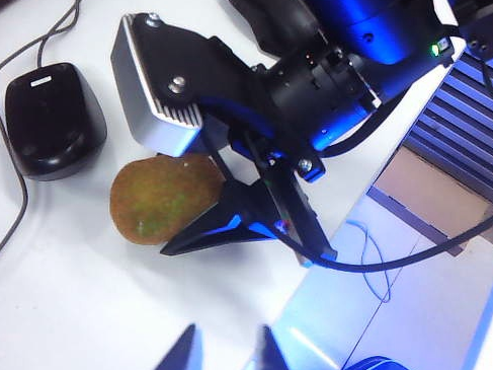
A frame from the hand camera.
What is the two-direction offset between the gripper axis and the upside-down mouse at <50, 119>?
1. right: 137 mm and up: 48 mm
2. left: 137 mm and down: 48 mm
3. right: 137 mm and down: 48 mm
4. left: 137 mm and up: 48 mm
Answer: 2.
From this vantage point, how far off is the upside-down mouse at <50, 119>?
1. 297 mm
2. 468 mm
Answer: 1.
